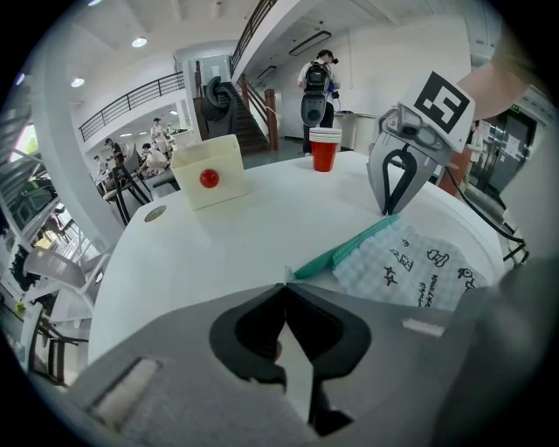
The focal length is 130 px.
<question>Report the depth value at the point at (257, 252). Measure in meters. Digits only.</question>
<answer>0.139</answer>
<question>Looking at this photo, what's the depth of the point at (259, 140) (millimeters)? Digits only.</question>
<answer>2809</answer>
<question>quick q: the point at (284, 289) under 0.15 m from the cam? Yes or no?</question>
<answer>Yes.</answer>
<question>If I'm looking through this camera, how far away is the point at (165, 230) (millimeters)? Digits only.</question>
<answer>177</answer>
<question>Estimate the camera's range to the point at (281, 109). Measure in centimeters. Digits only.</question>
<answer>338.7</answer>
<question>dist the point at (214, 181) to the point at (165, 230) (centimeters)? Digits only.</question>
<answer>12.0</answer>
